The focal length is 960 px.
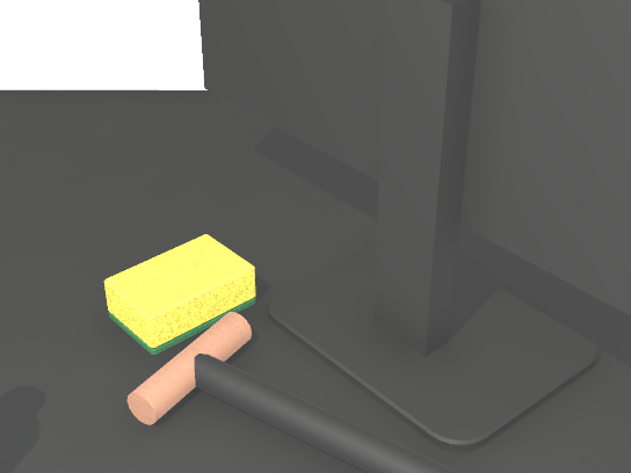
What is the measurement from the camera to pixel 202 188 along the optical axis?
0.943 metres

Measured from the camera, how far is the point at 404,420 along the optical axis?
0.669 metres

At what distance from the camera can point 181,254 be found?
77.9 cm

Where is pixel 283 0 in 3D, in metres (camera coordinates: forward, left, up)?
(0.732, 0.024, 0.181)

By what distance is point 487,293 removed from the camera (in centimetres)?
78.1

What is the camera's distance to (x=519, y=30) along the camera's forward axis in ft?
1.875

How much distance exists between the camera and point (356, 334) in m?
0.737

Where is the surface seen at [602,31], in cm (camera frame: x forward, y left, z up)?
(52.9, -15.6, 11.2)

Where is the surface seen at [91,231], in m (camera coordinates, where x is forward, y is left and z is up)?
(0.877, 0.207, 0.005)

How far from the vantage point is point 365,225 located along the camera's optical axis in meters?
0.885

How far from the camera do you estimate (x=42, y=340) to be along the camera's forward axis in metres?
0.745

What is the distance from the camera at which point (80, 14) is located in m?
1.088
